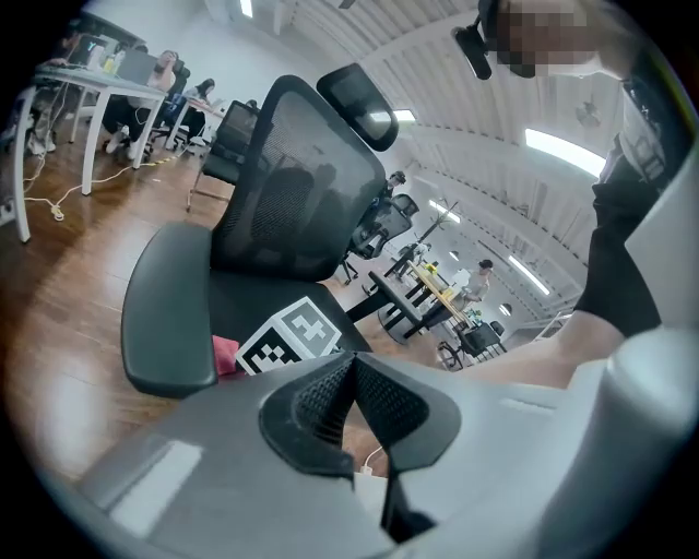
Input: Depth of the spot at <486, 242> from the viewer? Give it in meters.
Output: around 3.454 meters
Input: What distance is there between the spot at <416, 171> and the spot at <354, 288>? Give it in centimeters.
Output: around 369.4 centimeters
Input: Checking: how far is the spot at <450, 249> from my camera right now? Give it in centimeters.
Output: around 403.0 centimeters
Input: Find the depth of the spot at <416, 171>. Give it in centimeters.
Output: around 364.4 centimeters
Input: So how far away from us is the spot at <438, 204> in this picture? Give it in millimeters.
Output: around 3527 millimeters
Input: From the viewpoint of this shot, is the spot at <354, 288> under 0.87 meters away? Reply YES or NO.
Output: NO
